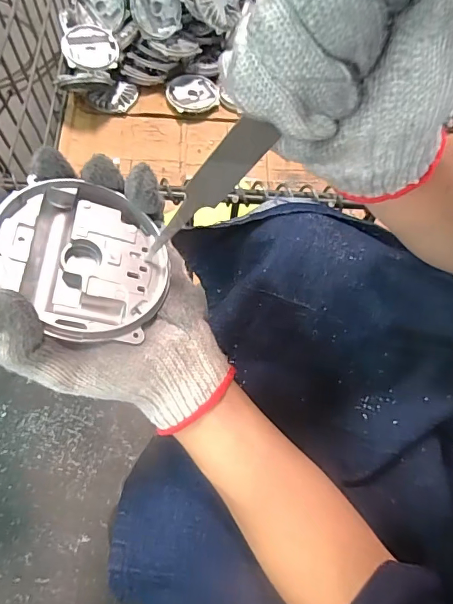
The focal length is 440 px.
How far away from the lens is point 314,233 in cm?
39.5

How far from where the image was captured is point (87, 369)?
24.3cm

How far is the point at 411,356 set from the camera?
43.3cm

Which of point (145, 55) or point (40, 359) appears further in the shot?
point (145, 55)

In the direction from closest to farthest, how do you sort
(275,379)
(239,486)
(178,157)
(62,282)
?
(62,282) < (239,486) < (275,379) < (178,157)

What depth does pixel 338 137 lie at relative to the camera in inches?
8.25

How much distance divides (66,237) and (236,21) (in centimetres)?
84.1

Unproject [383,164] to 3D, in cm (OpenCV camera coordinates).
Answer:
(7.6, -6.7, 21.7)

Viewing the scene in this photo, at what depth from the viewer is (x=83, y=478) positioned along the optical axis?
78.4 cm

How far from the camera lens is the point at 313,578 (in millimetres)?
296

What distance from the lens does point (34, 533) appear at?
2.406ft

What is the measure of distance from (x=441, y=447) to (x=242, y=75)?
0.400 metres

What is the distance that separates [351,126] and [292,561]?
0.891ft

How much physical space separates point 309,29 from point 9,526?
857 millimetres

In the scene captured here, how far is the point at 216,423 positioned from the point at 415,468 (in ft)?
0.827

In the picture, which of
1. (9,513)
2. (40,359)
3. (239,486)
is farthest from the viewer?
(9,513)

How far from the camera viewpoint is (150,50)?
35.74 inches

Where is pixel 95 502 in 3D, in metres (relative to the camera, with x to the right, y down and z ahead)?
(-0.237, 0.360, 0.766)

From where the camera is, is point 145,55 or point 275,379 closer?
point 275,379

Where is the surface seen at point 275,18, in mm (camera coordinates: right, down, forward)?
(18, -109, 169)

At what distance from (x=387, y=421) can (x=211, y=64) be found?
2.824 feet

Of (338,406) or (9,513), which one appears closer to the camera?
(338,406)

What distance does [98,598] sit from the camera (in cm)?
71.3
